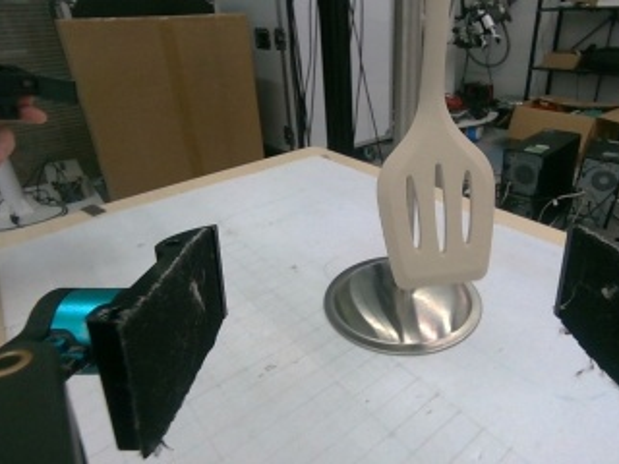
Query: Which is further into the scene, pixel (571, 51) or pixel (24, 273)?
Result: Pixel (571, 51), it's more distant.
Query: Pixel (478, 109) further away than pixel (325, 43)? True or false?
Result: True
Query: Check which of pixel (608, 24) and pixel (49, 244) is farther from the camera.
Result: Pixel (608, 24) is more distant.
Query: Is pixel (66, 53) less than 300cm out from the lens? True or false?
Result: True
